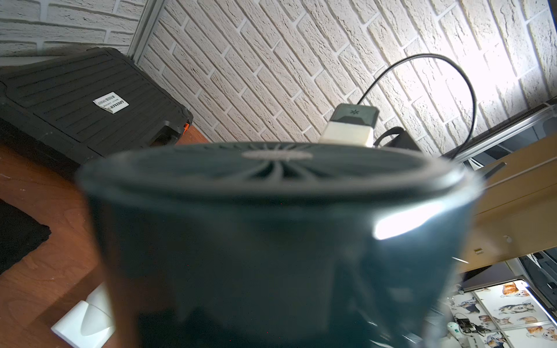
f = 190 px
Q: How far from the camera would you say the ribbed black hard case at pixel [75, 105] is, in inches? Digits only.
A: 15.3
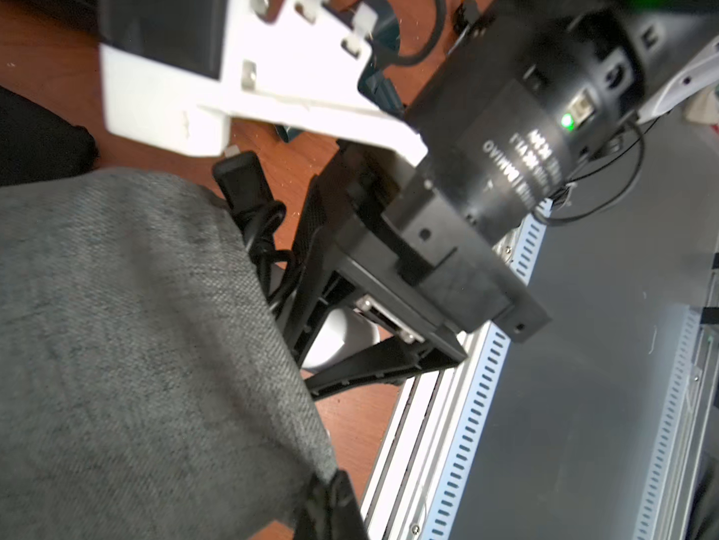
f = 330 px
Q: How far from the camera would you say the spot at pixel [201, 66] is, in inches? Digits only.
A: 3.3
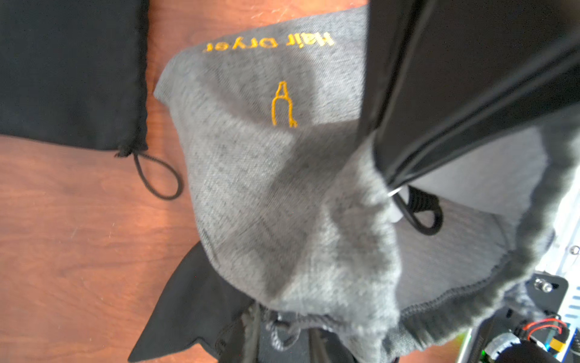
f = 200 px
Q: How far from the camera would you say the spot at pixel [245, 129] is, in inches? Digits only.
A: 4.7
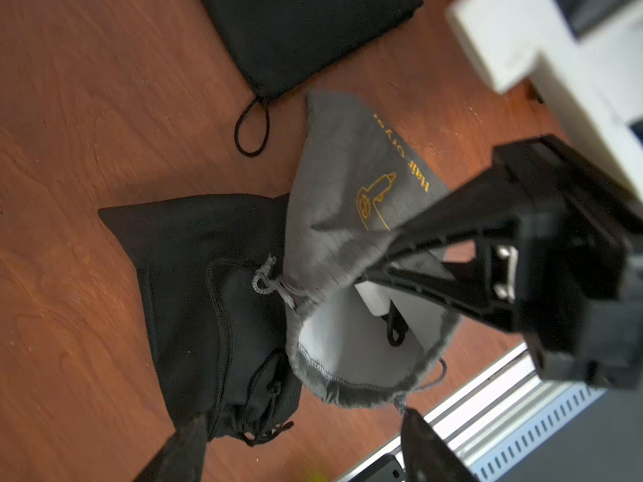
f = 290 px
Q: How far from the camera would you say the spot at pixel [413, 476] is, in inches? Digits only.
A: 3.2
